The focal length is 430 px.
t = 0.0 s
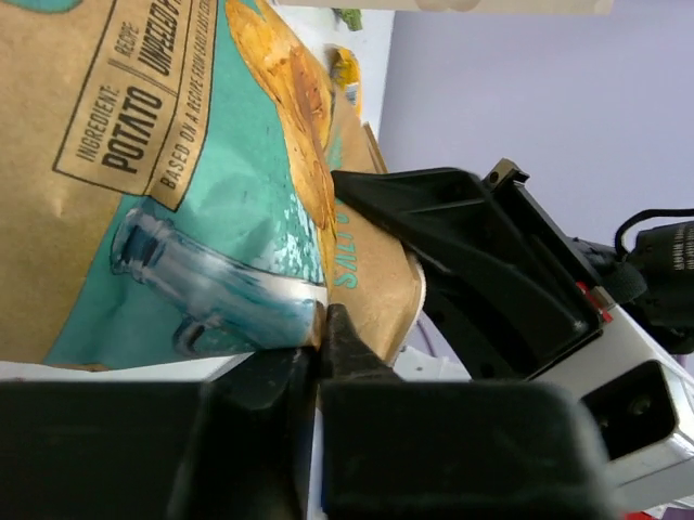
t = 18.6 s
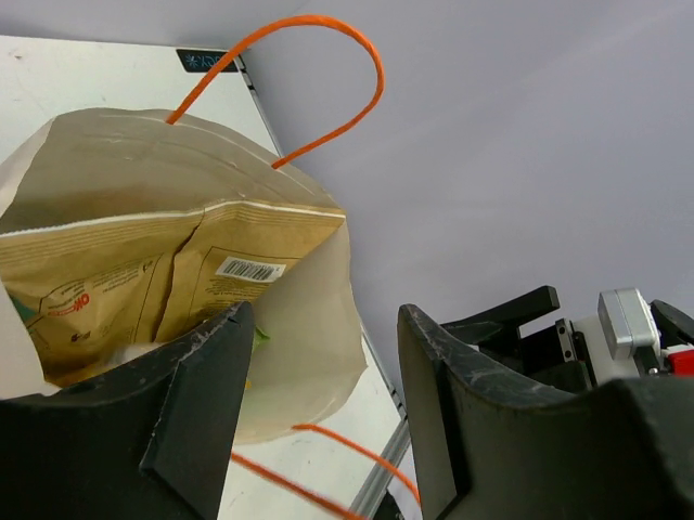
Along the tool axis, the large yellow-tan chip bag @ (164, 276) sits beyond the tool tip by 7.3cm.
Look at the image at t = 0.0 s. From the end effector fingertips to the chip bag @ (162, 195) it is 7.8cm.
